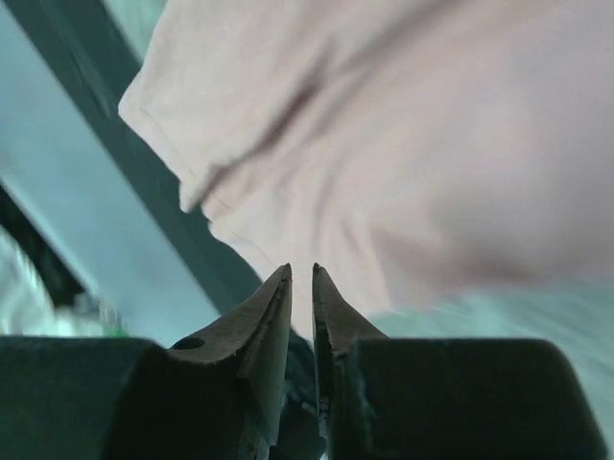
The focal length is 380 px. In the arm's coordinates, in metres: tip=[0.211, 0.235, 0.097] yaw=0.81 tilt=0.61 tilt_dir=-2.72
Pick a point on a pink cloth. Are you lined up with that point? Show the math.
Pink cloth: pixel (413, 146)
Spot straight below the gripper: (389, 184)
Offset right in the image ≈ 0.010 m
Offset up in the image ≈ 0.025 m
Image right, in the arm's axes = (cos(yaw), sin(yaw)) = (cos(0.81), sin(0.81)) = (0.689, 0.724)
Image up, in the arm's axes = (-sin(yaw), cos(yaw)) = (-0.724, 0.689)
Move = offset right · image right + offset up · image up = 0.010 · (0.689, 0.724) + 0.025 · (-0.724, 0.689) = (-0.011, 0.024) m
Target = tip + move = (0.211, 0.235) + (-0.011, 0.024) = (0.200, 0.259) m
Length of the move = √((-0.011)² + 0.024²) = 0.026 m
Lined up (within 0.02 m)? 0.026 ≥ 0.02, so no
